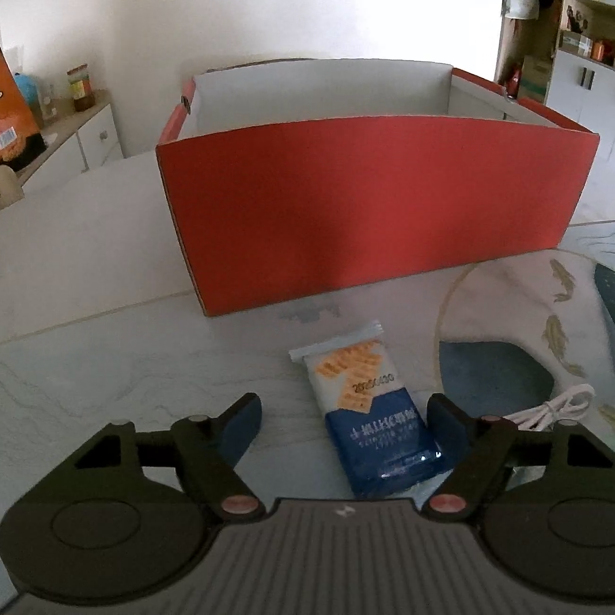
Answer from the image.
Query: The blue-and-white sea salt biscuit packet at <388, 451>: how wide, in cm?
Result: 3.9
